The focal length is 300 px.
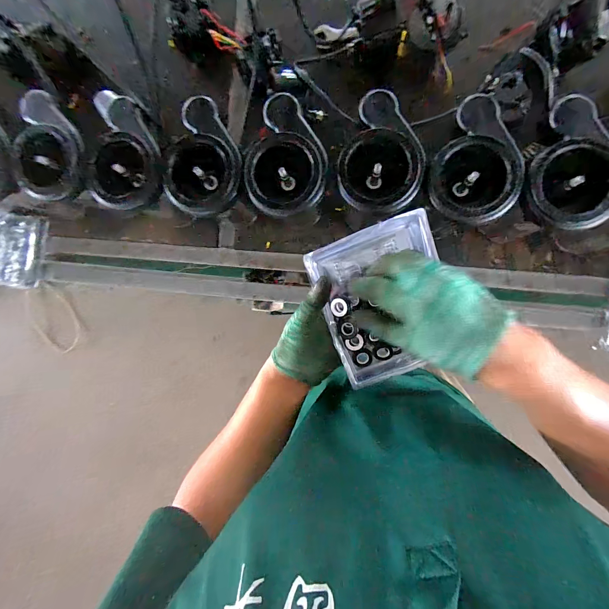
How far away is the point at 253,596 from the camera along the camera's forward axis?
6.95 inches

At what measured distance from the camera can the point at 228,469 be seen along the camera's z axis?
1.126 ft

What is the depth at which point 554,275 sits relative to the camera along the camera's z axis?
20.97 inches

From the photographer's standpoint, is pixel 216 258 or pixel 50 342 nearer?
pixel 216 258

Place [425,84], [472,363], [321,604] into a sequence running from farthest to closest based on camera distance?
[425,84]
[472,363]
[321,604]

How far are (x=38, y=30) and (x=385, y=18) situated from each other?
2.128 ft

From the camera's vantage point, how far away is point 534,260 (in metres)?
0.56

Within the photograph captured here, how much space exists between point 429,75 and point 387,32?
0.352 feet

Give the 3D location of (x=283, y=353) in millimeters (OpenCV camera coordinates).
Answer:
(-24, 57, 346)

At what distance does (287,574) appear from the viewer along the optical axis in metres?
0.18

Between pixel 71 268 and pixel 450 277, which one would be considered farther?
pixel 71 268

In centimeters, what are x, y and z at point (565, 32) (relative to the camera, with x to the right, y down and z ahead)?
(41.1, -42.8, 46.7)

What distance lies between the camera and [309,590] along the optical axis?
0.17 meters

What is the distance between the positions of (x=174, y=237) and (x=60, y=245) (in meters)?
0.33

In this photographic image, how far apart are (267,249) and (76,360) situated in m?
1.61

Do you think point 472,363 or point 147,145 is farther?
point 147,145

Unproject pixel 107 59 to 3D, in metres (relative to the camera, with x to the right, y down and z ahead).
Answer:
(-0.433, -0.541, 0.654)

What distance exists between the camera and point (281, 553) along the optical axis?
0.643 ft

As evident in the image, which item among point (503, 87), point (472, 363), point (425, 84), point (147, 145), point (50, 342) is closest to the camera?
point (472, 363)

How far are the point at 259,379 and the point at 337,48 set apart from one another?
62.4 centimetres

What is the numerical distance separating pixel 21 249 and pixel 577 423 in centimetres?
99.8

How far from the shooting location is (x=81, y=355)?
61.68 inches

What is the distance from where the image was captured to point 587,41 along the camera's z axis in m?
0.46
